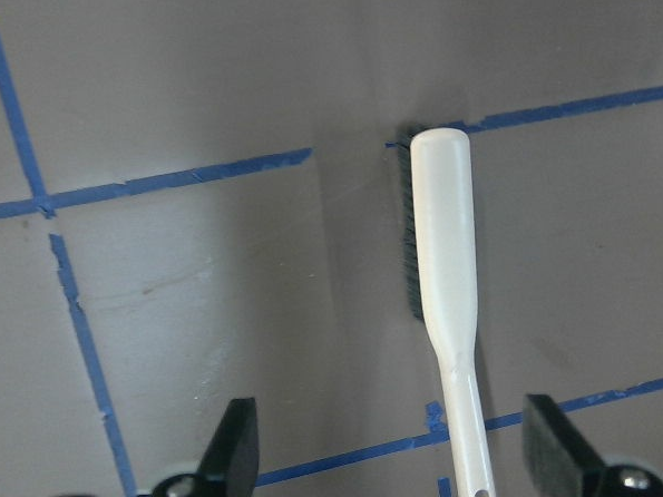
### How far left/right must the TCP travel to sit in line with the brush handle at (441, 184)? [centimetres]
Right 5.2 centimetres

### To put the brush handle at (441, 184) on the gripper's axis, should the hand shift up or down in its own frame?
Up

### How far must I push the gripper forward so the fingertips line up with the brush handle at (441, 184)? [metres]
0.200 metres

